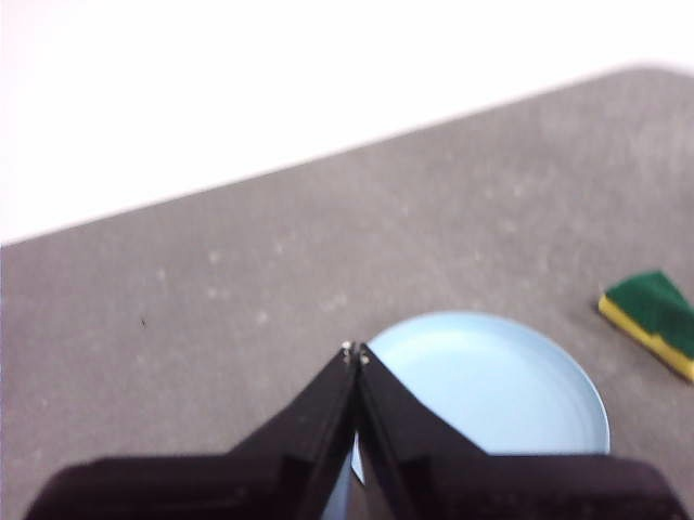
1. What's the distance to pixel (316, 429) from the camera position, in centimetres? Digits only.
8.6
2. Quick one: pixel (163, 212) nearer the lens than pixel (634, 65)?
Yep.
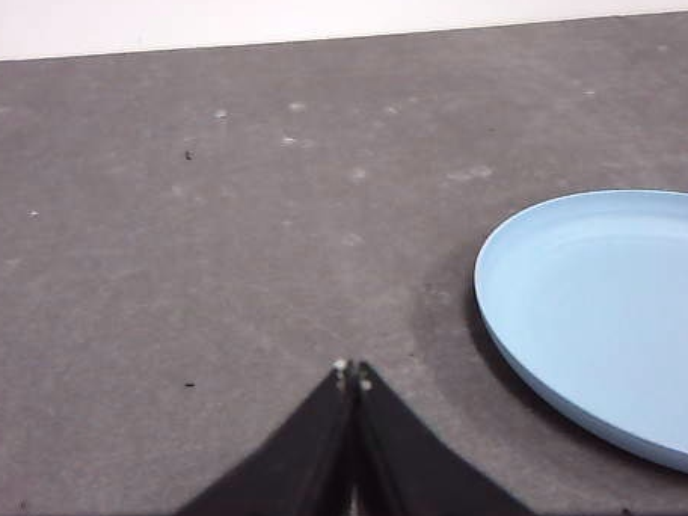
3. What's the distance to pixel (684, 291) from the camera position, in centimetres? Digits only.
34.6
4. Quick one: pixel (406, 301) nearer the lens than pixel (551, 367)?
Nope.
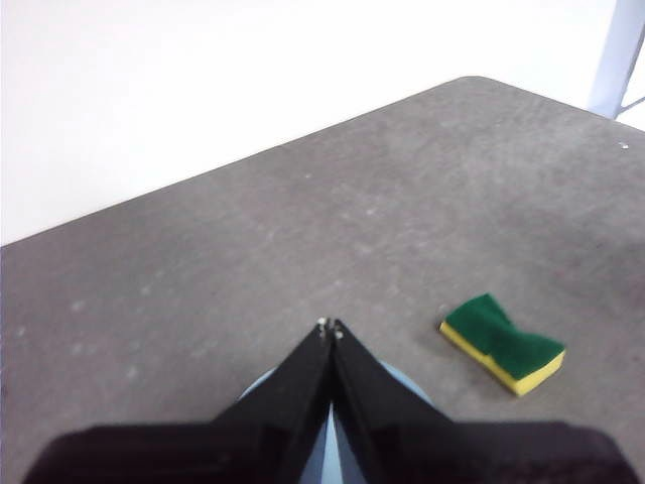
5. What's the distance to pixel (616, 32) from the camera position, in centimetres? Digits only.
145.4
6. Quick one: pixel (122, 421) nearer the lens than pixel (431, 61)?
Yep.
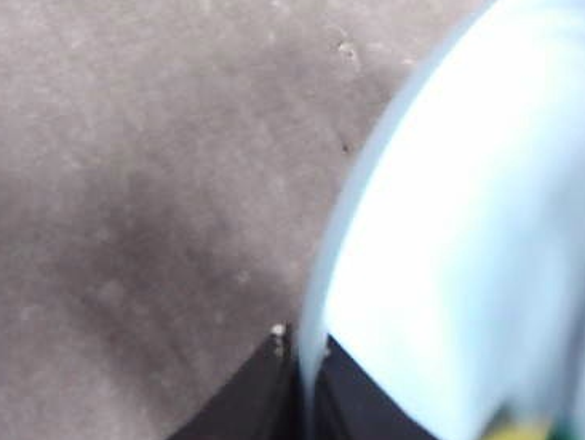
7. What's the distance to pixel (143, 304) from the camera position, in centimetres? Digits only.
27.1
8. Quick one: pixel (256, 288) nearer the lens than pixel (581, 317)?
Nope.
